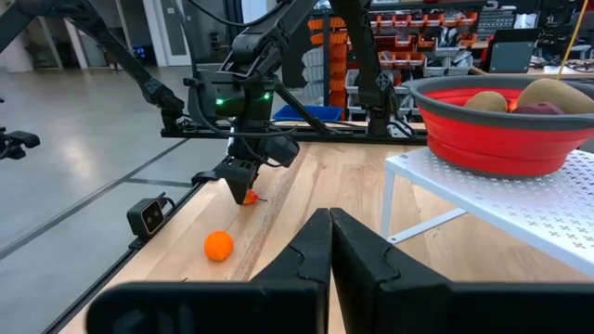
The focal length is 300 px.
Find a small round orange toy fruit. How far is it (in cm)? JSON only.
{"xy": [219, 240], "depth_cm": 42.1}
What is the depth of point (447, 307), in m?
0.035
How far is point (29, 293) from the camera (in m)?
1.418
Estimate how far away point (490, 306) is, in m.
0.034
